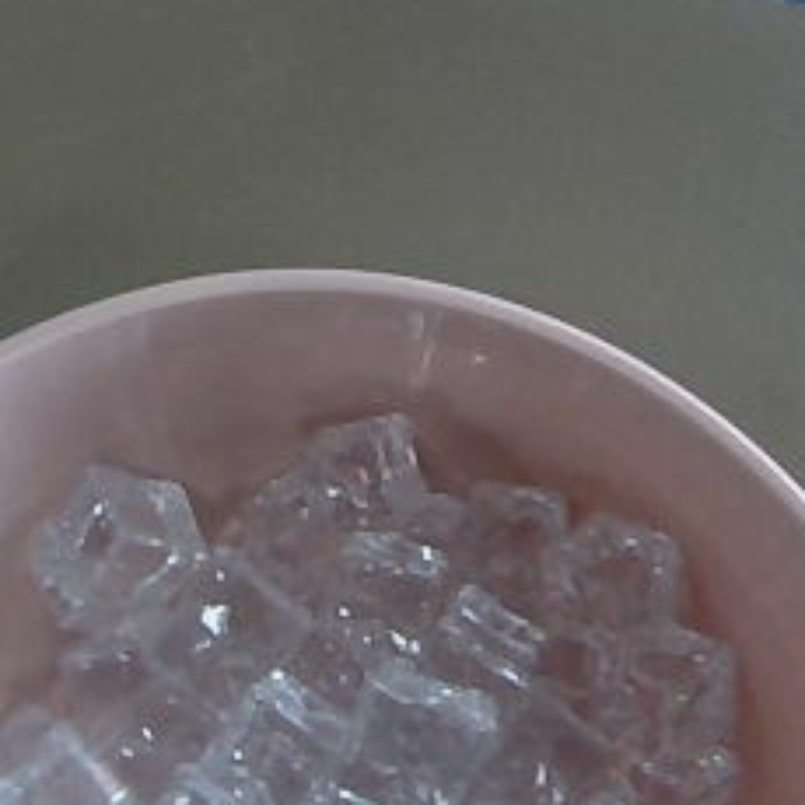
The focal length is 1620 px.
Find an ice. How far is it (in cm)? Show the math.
Location: (117, 551)
Edge pixels: (59, 616), (168, 484)
Apparent span = √((168 − 59)² + (616 − 484)²) = 171 px
Physical span ≈ 3.1 cm
Depth = focal length × physical span ÷ apparent span = 1620 × 3.1 ÷ 171 = 29.4 cm
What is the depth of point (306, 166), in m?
0.351
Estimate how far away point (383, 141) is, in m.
0.352
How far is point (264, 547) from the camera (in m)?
0.302
